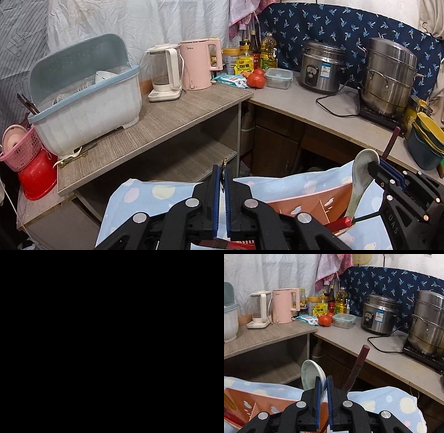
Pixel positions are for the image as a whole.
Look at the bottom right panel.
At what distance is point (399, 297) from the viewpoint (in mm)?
869

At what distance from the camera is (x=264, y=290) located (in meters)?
0.72

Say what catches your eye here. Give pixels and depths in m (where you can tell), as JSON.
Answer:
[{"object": "counter", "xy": [385, 362], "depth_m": 0.517}, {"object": "pink utensil caddy", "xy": [259, 401], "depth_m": 0.162}, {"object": "dark maroon chopstick", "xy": [357, 367], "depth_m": 0.125}, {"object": "white ceramic soup spoon", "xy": [312, 375]}]

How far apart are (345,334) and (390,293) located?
579 millimetres

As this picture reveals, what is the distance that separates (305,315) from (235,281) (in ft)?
1.98

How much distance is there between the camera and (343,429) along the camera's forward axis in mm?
60

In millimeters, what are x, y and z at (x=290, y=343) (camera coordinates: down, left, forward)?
(0, 351, 958)

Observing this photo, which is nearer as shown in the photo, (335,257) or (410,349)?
(410,349)

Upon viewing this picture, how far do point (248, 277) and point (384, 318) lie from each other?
0.95 m

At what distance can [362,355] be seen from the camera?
0.12m

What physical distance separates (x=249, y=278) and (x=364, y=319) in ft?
2.78

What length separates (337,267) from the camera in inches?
41.42

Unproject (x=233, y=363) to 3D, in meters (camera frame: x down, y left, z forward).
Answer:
(0.153, 0.802, 0.730)

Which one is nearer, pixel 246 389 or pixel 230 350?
pixel 246 389

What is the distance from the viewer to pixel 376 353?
58.1 cm

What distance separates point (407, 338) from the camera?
0.67 m

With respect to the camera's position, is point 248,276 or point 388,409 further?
point 248,276

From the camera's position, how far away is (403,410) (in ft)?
0.92
